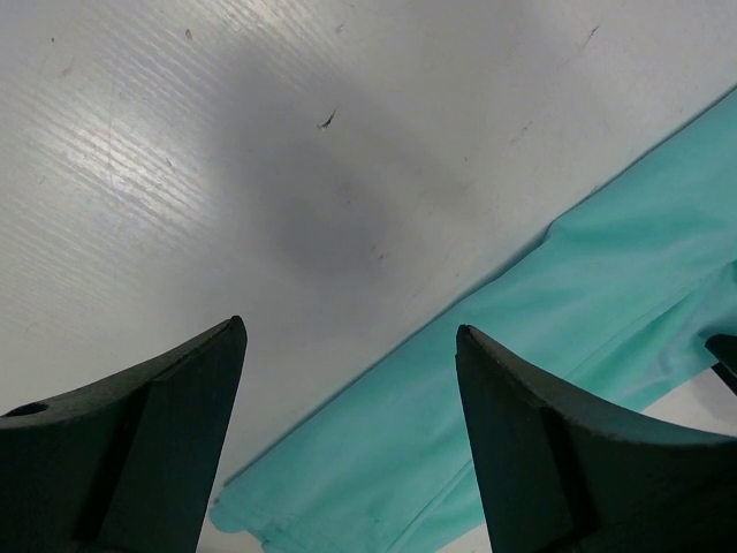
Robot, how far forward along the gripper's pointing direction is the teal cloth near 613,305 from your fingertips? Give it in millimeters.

The teal cloth near 613,305 is 104 millimeters ahead.

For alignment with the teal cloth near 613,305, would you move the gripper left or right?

right

